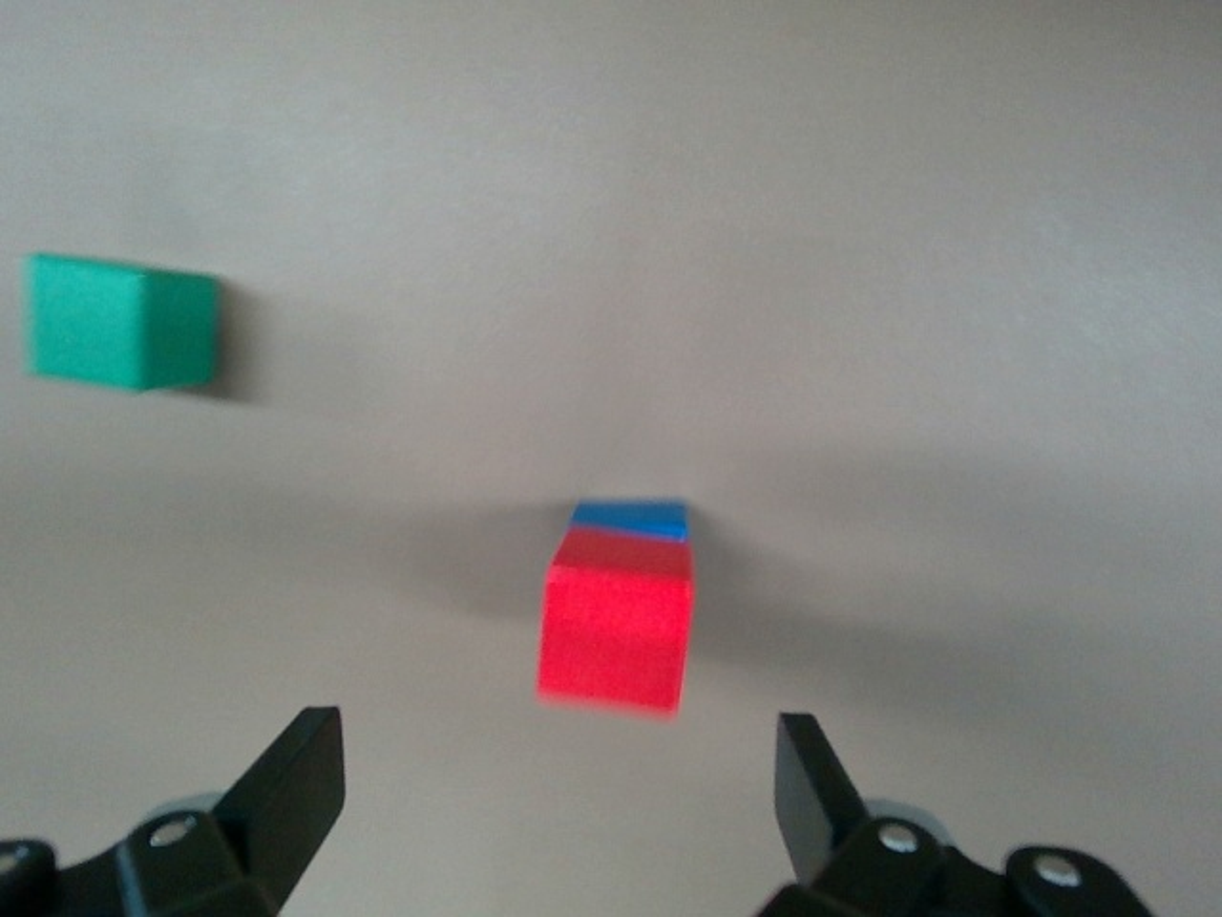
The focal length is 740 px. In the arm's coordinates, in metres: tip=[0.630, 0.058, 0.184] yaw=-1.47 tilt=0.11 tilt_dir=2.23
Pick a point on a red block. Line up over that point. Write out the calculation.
Red block: pixel (615, 631)
Going straight down, the gripper lands at: (605, 592)
Gap right in the image ~ 0.003 m
Gap up in the image ~ -0.014 m
Image right, in the arm's axes = (cos(yaw), sin(yaw)) = (cos(-1.47), sin(-1.47)) = (0.101, -0.995)
Image up, in the arm's axes = (-sin(yaw), cos(yaw)) = (0.995, 0.101)
Move = gap right * image right + gap up * image up = 0.003 * (0.101, -0.995) + (-0.014) * (0.995, 0.101) = (-0.014, -0.004) m
New position = tip + move = (0.630, 0.058) + (-0.014, -0.004) = (0.616, 0.054) m
Length of the move = sqrt((-0.014)**2 + (-0.004)**2) = 0.015 m
Already lined up (within 0.02 m)? 0.015 < 0.02, so yes
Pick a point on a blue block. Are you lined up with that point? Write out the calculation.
Blue block: pixel (632, 516)
Going straight down, the gripper lands at: (605, 592)
Gap right in the image ~ 0.005 m
Gap up in the image ~ 0.009 m
Image right, in the arm's axes = (cos(yaw), sin(yaw)) = (cos(-1.47), sin(-1.47)) = (0.101, -0.995)
Image up, in the arm's axes = (-sin(yaw), cos(yaw)) = (0.995, 0.101)
Move = gap right * image right + gap up * image up = 0.005 * (0.101, -0.995) + 0.009 * (0.995, 0.101) = (0.009, -0.004) m
New position = tip + move = (0.630, 0.058) + (0.009, -0.004) = (0.639, 0.054) m
Length of the move = sqrt(0.009**2 + (-0.004)**2) = 0.010 m
Lined up (within 0.02 m)? 0.010 < 0.02, so yes
